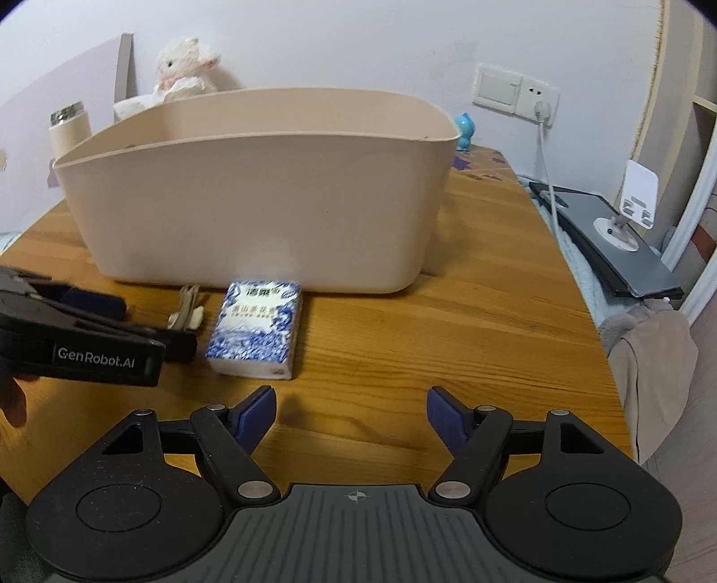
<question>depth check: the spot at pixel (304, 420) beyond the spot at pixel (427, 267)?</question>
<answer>No</answer>
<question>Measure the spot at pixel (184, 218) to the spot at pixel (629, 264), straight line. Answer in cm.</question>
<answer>Approximately 58.9 cm</answer>
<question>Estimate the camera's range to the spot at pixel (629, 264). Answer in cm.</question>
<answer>Approximately 40.3 cm</answer>
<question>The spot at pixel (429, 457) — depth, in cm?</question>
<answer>Approximately 16.0 cm</answer>
